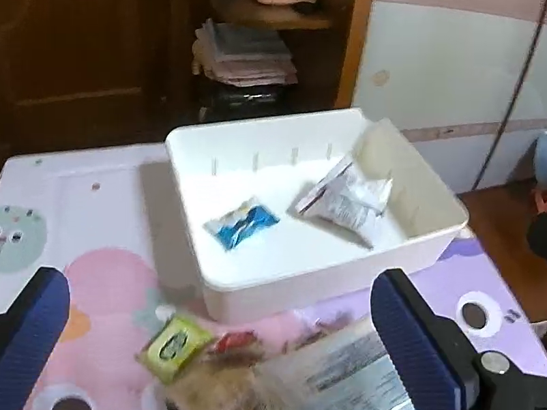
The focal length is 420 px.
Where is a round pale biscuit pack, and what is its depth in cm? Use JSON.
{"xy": [218, 393], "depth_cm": 30.3}
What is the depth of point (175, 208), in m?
0.55
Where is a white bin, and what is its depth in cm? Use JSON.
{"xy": [354, 278], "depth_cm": 41.7}
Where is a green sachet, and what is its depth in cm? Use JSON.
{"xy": [174, 344], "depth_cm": 38.1}
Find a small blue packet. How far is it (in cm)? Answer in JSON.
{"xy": [239, 226], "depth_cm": 49.8}
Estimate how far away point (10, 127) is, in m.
1.67
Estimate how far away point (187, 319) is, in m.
0.40
